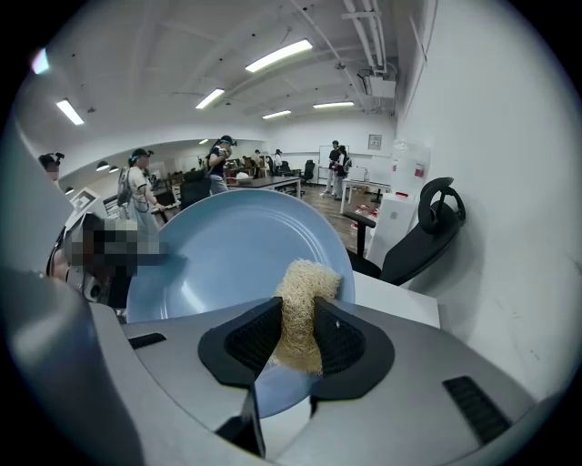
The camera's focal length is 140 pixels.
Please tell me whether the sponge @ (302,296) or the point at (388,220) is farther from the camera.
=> The point at (388,220) is more distant.
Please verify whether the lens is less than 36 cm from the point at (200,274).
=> yes
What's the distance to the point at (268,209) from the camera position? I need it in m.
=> About 0.176 m from the camera.
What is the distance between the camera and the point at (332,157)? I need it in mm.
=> It's roughly 3616 mm from the lens.
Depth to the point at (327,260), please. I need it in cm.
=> 13.6 cm from the camera.
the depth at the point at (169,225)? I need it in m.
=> Estimated at 0.150 m.
